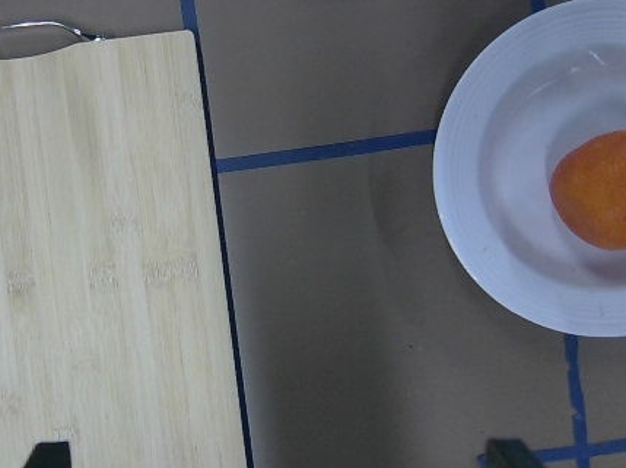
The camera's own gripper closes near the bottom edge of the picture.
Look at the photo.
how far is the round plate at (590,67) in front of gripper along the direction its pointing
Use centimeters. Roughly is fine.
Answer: 31
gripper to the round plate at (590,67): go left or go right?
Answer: right
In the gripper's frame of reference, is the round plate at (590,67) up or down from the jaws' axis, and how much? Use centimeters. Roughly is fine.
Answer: 12 up
